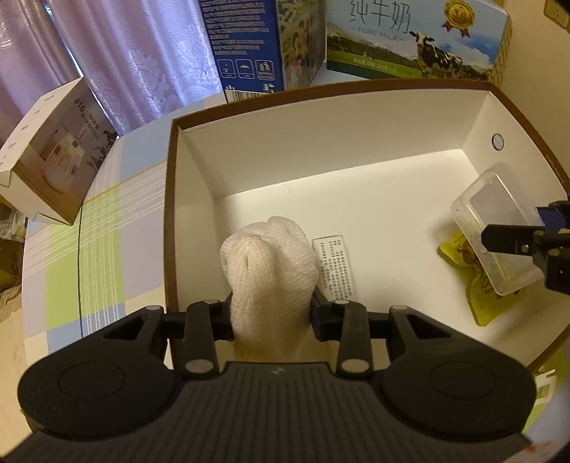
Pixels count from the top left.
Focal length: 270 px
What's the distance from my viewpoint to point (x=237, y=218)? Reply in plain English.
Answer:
It's about 278mm away.
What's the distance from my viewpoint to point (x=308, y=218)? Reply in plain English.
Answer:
It's about 270mm away.
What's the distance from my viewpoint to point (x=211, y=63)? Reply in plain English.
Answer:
It's about 1077mm away.
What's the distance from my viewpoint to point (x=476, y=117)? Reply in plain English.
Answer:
It's about 241mm away.
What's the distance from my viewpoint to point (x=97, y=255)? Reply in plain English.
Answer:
It's about 273mm away.
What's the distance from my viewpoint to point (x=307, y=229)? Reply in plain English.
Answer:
It's about 263mm away.
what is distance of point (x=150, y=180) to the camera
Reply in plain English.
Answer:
Roughly 320mm.
